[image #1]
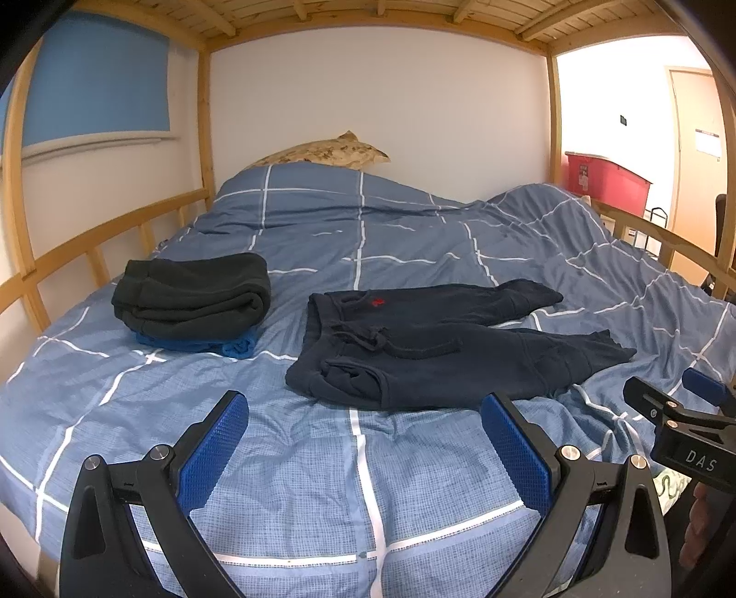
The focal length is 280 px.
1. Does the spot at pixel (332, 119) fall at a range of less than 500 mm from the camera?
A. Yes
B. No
B. No
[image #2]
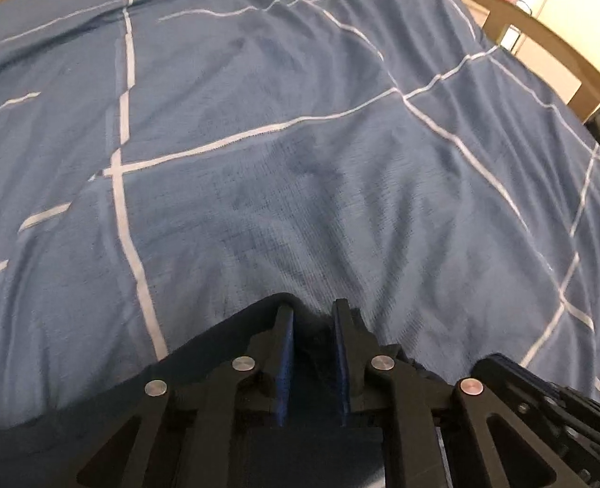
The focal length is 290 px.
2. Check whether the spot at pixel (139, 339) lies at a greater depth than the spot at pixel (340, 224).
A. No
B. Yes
A. No
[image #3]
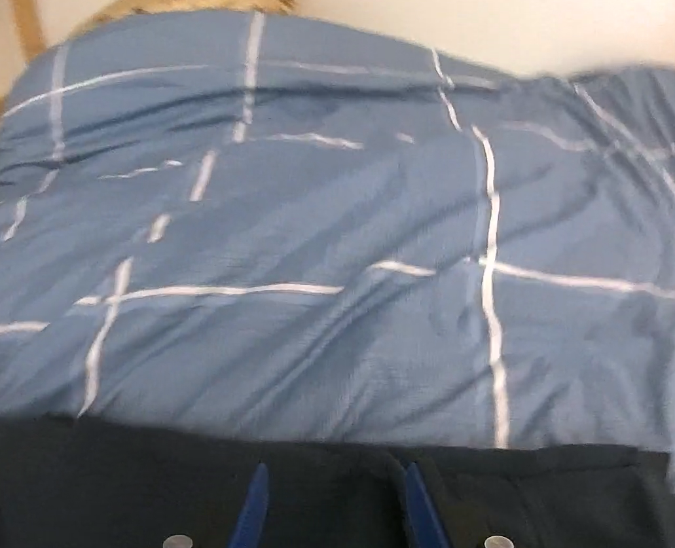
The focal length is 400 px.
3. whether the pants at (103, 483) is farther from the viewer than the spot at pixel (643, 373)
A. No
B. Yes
A. No
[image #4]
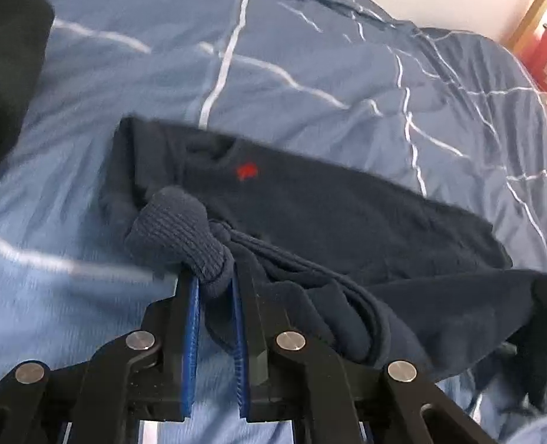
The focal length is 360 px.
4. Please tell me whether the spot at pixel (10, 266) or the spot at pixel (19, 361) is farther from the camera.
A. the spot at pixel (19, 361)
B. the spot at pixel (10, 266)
B. the spot at pixel (10, 266)
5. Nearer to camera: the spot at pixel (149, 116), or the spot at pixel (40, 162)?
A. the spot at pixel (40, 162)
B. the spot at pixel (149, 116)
A. the spot at pixel (40, 162)
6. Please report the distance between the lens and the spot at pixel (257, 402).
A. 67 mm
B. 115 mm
A. 67 mm
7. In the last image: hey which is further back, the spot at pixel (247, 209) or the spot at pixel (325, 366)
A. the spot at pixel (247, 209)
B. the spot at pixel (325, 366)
A. the spot at pixel (247, 209)
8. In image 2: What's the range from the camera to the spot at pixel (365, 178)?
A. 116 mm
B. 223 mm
B. 223 mm
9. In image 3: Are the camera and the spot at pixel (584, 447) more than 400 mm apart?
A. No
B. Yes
A. No
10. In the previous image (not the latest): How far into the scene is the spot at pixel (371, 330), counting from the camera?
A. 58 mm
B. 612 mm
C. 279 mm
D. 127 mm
C. 279 mm
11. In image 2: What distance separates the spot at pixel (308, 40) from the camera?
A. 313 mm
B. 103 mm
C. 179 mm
A. 313 mm
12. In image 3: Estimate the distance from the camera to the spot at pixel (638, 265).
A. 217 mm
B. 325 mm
B. 325 mm
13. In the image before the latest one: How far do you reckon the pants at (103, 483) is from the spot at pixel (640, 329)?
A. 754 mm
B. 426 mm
B. 426 mm
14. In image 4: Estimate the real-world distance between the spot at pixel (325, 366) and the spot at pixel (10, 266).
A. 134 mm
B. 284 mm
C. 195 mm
C. 195 mm
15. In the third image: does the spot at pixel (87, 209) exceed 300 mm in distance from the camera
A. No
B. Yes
B. Yes
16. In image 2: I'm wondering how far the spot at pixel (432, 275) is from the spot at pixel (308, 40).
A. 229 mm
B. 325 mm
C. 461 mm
B. 325 mm
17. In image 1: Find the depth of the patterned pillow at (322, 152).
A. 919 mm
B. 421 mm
A. 919 mm
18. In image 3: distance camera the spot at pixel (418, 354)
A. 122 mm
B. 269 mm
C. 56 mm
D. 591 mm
B. 269 mm
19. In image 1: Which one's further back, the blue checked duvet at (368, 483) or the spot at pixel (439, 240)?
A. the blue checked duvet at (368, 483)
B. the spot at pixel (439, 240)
B. the spot at pixel (439, 240)
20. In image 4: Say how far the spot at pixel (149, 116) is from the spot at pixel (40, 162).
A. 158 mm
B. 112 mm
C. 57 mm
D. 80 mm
B. 112 mm
